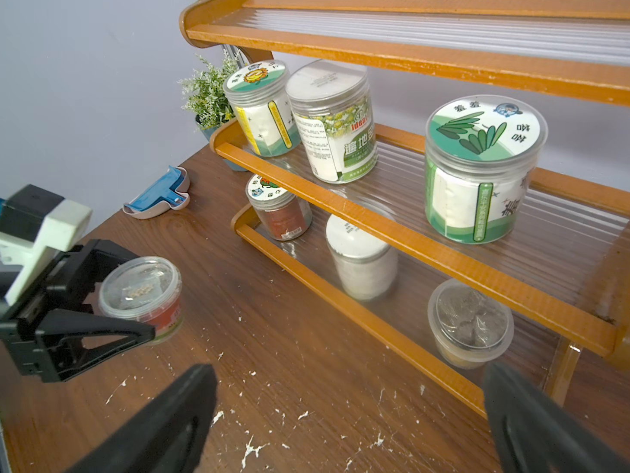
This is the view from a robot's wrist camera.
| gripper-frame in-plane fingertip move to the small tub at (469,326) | right by 13.1 cm; down by 13.5 cm |
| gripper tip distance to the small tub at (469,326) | 24.2 cm |
